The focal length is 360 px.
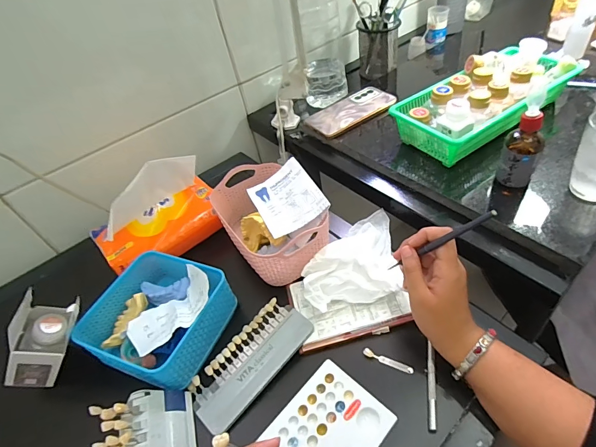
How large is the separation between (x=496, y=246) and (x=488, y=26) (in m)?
1.265

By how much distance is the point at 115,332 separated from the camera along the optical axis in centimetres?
44.7

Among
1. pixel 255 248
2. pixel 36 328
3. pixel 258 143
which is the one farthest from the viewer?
pixel 258 143

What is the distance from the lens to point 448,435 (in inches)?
13.11

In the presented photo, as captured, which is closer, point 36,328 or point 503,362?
point 503,362

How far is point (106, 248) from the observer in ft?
1.661

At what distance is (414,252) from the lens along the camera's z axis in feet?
1.186

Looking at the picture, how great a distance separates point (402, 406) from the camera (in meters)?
0.352

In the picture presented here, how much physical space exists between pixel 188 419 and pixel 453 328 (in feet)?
0.936

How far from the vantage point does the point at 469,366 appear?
12.92 inches

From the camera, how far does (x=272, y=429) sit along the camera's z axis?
35.8 centimetres

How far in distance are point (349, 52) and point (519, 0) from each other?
881 mm

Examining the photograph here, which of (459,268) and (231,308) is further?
(231,308)

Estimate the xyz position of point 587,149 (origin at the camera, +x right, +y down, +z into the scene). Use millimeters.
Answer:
(327, -84, 377)

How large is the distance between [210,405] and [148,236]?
9.42 inches

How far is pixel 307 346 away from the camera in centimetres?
41.1

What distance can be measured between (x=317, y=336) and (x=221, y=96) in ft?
1.536

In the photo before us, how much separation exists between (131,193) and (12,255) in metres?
0.649

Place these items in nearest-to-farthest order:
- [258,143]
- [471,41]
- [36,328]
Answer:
1. [36,328]
2. [258,143]
3. [471,41]

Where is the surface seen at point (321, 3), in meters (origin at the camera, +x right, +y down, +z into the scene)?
(0.040, -0.357, 0.584)

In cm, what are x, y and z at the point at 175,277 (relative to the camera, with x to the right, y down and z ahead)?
(-16.6, 7.5, 51.2)

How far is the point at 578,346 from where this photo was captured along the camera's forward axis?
62.6 cm
